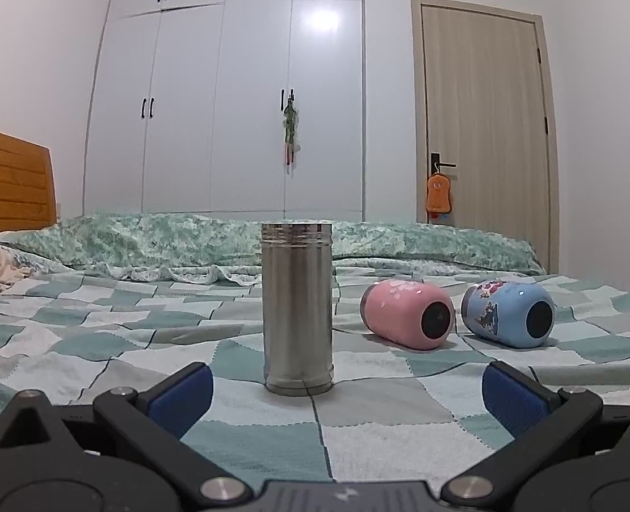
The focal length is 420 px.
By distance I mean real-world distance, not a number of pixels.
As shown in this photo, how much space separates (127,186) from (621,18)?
2.858 meters

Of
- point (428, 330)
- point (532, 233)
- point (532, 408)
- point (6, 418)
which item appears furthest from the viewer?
point (532, 233)

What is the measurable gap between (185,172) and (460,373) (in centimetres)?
219.7

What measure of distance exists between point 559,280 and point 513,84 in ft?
6.005

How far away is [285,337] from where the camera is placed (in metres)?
0.346

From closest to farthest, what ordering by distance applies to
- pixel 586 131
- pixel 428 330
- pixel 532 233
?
pixel 428 330 → pixel 586 131 → pixel 532 233

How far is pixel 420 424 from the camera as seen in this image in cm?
26.8

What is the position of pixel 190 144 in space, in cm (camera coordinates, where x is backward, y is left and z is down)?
(-229.0, 71.3, -62.9)

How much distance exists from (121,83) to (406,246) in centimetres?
213.9

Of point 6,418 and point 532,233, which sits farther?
point 532,233

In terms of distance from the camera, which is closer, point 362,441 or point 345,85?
point 362,441

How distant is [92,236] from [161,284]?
0.459m

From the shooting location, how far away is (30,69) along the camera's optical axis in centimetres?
164.0

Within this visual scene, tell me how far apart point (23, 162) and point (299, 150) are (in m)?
1.459

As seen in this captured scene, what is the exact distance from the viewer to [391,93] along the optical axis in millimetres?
2247

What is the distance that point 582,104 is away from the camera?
1951 millimetres

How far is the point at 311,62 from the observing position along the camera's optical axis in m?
2.252

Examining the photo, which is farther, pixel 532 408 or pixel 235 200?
pixel 235 200

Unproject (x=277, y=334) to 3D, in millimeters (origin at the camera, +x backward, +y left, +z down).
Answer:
(-348, 32, 65)

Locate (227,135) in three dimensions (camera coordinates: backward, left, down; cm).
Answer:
(-228.1, 49.3, -66.7)

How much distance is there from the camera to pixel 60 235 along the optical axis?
4.065 ft

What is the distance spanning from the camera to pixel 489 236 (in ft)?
4.019

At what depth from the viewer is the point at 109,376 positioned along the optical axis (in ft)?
1.127
